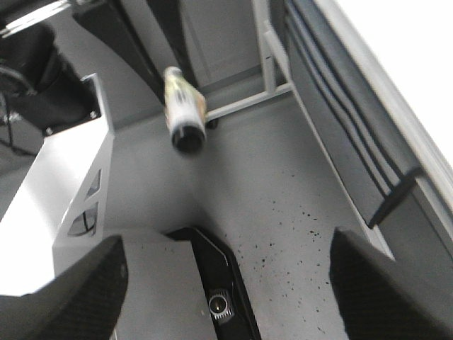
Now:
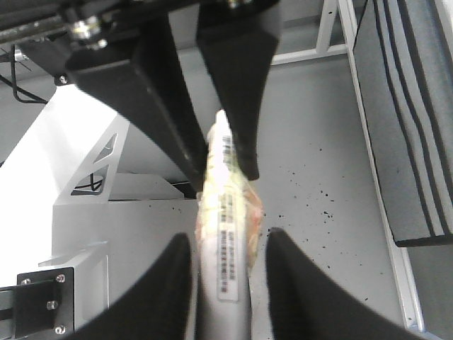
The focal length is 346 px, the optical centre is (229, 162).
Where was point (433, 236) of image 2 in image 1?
[386, 198]
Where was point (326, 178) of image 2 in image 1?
[304, 199]
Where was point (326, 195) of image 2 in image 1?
[308, 215]
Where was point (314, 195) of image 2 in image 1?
[298, 218]
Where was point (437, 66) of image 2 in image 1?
[343, 60]
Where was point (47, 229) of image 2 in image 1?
[49, 270]
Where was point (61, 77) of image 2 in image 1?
[48, 129]
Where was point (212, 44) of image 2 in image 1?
moved
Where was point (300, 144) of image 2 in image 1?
[273, 174]
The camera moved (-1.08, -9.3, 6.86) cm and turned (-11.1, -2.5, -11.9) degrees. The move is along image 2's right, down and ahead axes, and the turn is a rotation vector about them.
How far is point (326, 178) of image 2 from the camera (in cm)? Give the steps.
Same point in image 1: (304, 199)
Lens distortion: small
Corrected for the turn = (304, 199) rotated by (11.1, 2.5, 11.9) degrees = (317, 149)
Shift in y = 149 - 178 = -29 px
Pixels from centre = 149 - 162 = -13 px
Depth = (focal length · move down - pixels from centre · move ahead) / shift = (346 · (-9.3) - (-13) · 6.86) / (-29) = (-3217.8 - (-89.18)) / (-29) = -3128.62 / (-29) = 107.9 cm
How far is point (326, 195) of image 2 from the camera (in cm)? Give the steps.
Same point in image 1: (308, 215)
Lens distortion: small
Corrected for the turn = (308, 215) rotated by (11.1, 2.5, 11.9) degrees = (317, 165)
Shift in y = 165 - 195 = -30 px
Pixels from centre = 165 - 162 = 3 px
Depth = (focal length · move down - pixels from centre · move ahead) / shift = (346 · (-9.3) - 3 · 6.86) / (-30) = (-3217.8 - 20.58) / (-30) = -3238.38 / (-30) = 107.9 cm
